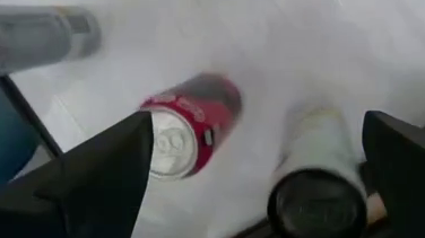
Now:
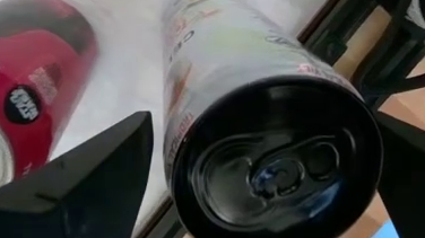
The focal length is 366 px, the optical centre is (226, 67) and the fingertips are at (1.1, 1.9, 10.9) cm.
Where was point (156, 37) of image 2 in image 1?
[279, 122]
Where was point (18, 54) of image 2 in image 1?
[211, 112]
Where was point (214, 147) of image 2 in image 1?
[290, 192]
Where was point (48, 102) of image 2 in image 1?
[215, 139]
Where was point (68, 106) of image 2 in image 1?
[220, 145]
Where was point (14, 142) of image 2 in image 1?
[199, 152]
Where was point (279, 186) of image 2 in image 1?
[314, 221]
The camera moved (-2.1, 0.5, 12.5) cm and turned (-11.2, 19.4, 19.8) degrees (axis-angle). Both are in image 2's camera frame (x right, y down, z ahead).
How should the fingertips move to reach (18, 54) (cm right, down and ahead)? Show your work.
Same point in image 1: (211, 112)
Lens distortion: small
Without the rotation = (211, 112) rotated by (11.2, -19.4, -19.8) degrees = (88, 67)
Parallax in x = 88 - 18 = 70 px
Pixels from centre = 88 - 226 = -138 px
Depth = (focal length * move right - pixels from centre * move ahead) / parallax = (366 * (-2.1) - (-138) * 12.5) / 70 = (-768.6 - (-1725)) / 70 = 956.4 / 70 = 13.7 cm
Right of the camera = (x - centre x) * depth / focal length = (18 - 226) * 13.7 / 366 = -7.8 cm
Down from the camera = (y - centre y) * depth / focal length = (54 - 67) * 13.7 / 366 = -0.5 cm
From the fingertips = (right, down, depth) - fingertips = (-7.8, -0.5, 13.7) - (1.1, 1.9, 10.9) = (-8.9, -2.4, 2.8) cm
Between the fingers? no
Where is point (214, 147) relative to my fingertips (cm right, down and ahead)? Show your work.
Same point in image 1: (290, 192)
Lens distortion: small, but the shift is too small to rely on once the turn is undone
Estimated depth ~ 9.2 cm
Right of the camera = (x - centre x) * depth / focal length = (214 - 226) * 9.2 / 366 = -0.3 cm
Down from the camera = (y - centre y) * depth / focal length = (147 - 67) * 9.2 / 366 = 2.0 cm
From the fingertips = (right, down, depth) - fingertips = (-0.3, 2.0, 9.2) - (1.1, 1.9, 10.9) = (-1.4, 0.1, -1.7) cm
Between the fingers? yes
